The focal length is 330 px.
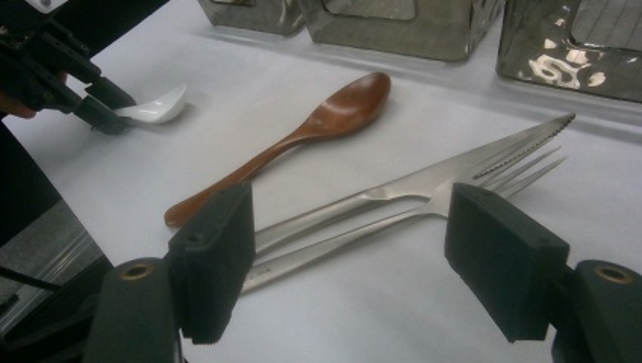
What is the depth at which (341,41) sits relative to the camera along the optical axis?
0.950 ft

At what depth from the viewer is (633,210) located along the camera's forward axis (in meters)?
0.150

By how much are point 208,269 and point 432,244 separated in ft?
0.427

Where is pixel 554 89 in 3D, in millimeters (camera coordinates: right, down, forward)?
(145, -57, 202)

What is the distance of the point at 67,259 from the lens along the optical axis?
117.9 cm

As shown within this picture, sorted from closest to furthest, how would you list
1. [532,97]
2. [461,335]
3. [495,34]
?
[461,335]
[532,97]
[495,34]

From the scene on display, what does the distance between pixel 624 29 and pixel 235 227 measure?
0.198 m

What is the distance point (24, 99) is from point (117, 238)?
0.443 ft

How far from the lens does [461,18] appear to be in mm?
213

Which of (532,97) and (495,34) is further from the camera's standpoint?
(495,34)

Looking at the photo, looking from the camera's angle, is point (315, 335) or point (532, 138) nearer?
point (315, 335)

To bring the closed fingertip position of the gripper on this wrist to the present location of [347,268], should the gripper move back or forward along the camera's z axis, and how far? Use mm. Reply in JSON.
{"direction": "forward", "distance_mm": 62}

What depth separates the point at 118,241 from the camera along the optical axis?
0.780 ft

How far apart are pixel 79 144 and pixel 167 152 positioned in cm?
12.6

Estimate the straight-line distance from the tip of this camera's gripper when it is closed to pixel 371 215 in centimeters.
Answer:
7.8

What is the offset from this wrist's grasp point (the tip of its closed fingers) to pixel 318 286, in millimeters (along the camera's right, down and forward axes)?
(-10, 49, 61)

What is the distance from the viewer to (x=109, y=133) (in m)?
0.321

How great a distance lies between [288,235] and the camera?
0.193m

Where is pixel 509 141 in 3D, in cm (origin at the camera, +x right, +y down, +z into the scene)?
(11.0, -2.3, 19.0)

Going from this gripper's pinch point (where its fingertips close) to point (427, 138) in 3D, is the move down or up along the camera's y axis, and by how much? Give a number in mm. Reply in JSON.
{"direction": "up", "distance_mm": 34}

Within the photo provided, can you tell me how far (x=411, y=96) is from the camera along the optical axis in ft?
0.773

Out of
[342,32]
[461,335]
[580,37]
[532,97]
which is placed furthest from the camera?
[342,32]

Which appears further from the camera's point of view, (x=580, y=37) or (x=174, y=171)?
(x=174, y=171)

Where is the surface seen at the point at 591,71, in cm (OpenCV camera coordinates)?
(14.6, -5.9, 17.7)

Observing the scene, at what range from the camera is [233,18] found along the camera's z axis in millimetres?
370

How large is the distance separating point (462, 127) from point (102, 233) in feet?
0.879

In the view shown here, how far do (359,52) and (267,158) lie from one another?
13.3cm
